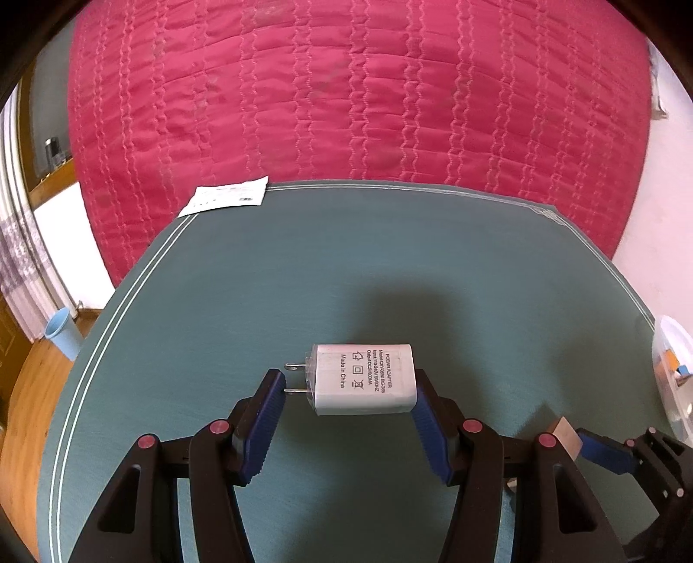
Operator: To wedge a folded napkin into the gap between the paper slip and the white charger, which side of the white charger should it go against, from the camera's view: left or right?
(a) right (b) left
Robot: (b)
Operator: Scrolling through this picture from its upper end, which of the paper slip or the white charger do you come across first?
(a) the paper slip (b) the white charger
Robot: (a)
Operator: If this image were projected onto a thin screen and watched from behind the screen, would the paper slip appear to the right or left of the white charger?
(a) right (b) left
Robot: (a)
